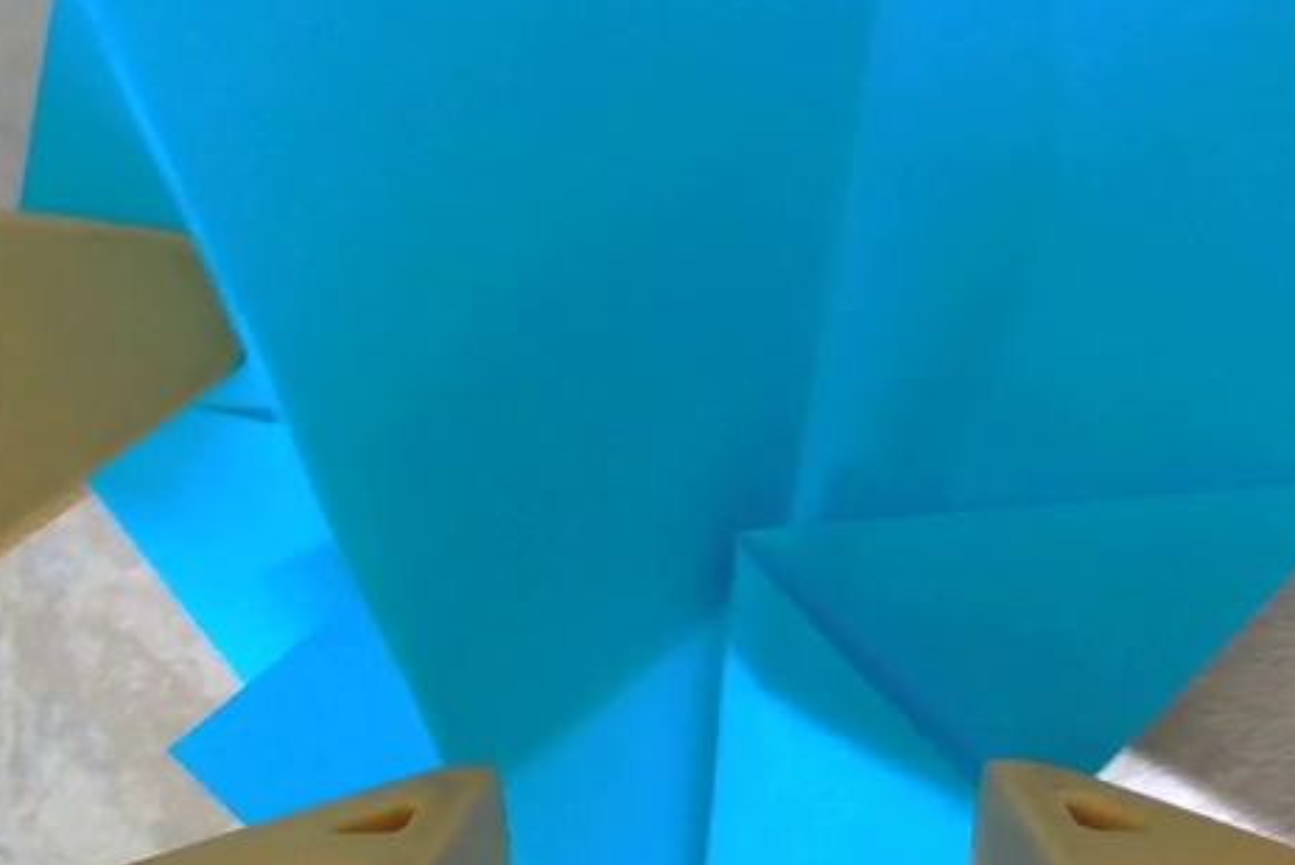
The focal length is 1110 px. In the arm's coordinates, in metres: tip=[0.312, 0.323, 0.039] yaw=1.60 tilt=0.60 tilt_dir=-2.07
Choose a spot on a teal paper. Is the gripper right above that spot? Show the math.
Teal paper: at (756, 191)
Spot straight below the gripper: (808, 755)
Offset right in the picture ≈ -0.001 m
Offset up in the picture ≈ 0.052 m
Picture right, in the arm's axes = (cos(yaw), sin(yaw)) = (cos(1.60), sin(1.60)) = (-0.029, 1.000)
Picture up, in the arm's axes = (-sin(yaw), cos(yaw)) = (-1.000, -0.029)
Move = offset right × picture right + offset up × picture up = -0.001 × (-0.029, 1.000) + 0.052 × (-1.000, -0.029) = (-0.052, -0.003) m
Target = tip + move = (0.312, 0.323) + (-0.052, -0.003) = (0.260, 0.320) m
Distance to move = √((-0.052)² + (-0.003)²) = 0.052 m
Lined up (within 0.02 m)? 0.052 ≥ 0.02, so no
